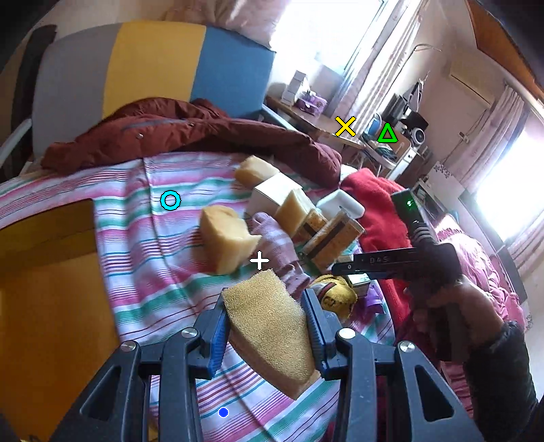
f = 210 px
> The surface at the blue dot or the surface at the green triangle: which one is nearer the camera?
The surface at the blue dot
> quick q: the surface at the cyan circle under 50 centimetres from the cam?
Yes
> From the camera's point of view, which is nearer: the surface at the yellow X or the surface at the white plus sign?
The surface at the white plus sign
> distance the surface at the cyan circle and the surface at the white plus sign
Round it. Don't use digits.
Sixteen centimetres
